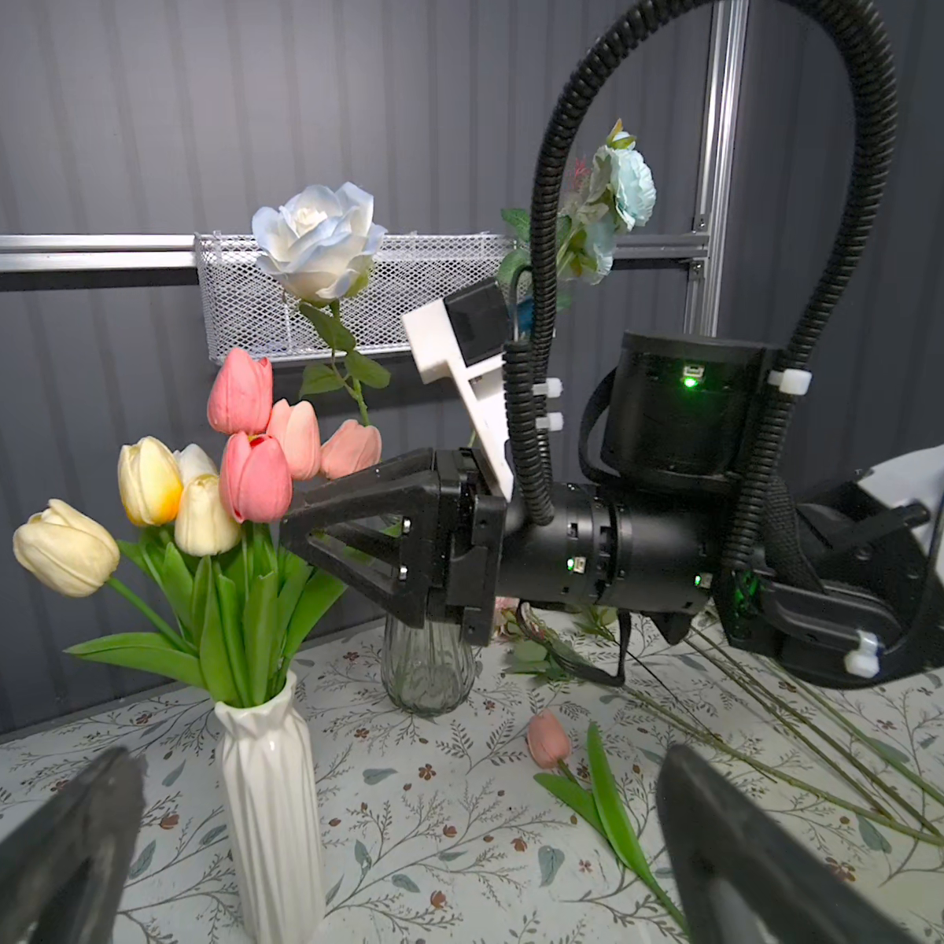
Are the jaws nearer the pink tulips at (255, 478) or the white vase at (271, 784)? pink tulips
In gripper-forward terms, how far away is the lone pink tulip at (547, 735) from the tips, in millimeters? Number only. 262
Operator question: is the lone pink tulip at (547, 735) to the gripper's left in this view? No
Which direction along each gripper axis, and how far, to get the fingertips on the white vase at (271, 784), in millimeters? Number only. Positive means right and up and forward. [-74, -216, 144]
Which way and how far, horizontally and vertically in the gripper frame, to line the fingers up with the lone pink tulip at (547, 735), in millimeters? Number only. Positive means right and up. [139, -326]
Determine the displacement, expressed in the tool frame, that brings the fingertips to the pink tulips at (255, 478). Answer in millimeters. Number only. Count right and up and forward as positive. [-71, -39, 180]
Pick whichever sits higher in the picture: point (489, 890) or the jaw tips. The jaw tips
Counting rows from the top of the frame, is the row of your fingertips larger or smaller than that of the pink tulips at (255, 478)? Larger
